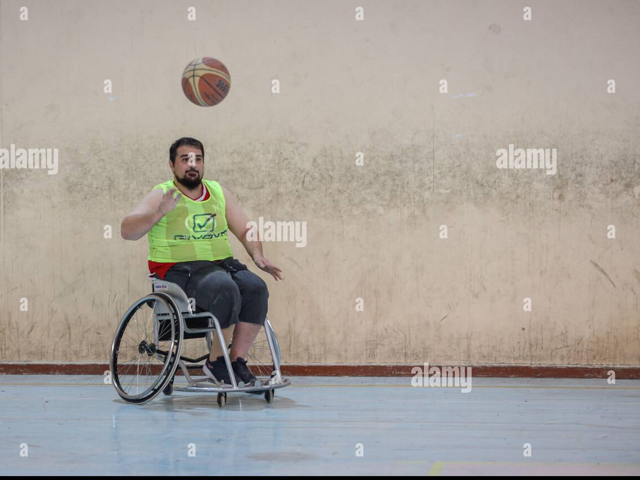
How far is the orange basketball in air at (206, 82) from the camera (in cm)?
436.3
